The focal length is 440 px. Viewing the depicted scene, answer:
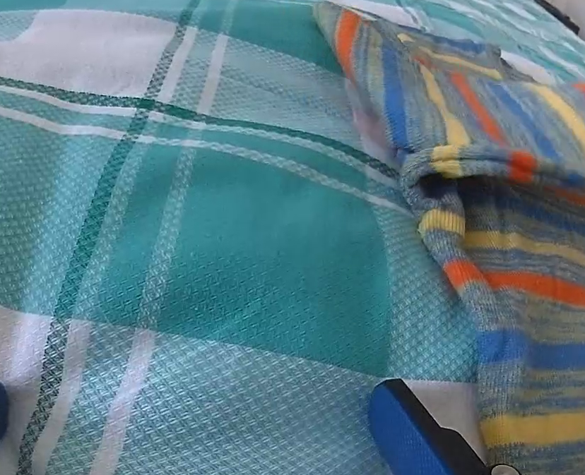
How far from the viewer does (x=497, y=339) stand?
0.12 metres

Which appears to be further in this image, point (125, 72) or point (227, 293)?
point (125, 72)

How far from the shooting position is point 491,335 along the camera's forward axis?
0.12m

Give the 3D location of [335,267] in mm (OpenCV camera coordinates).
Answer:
(13, 9, 127)

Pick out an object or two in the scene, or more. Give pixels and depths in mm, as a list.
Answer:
- checked bedspread (66, 185): 117 mm

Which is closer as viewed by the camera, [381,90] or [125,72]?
[125,72]

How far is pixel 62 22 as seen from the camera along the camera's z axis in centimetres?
18.2

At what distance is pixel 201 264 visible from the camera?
112 millimetres

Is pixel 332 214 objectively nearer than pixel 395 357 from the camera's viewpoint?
No

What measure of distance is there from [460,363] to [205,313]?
76 millimetres

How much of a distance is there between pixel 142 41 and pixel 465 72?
210 mm

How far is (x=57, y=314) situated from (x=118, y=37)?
152 mm

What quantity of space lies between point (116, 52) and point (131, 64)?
0.044 feet

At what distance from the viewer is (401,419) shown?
3.47 inches

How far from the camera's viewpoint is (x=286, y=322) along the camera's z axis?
4.29 inches

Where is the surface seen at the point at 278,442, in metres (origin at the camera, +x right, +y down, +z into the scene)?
(-0.001, 0.044, 0.088)

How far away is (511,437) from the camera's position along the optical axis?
105 millimetres

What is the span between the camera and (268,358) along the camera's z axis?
100 mm
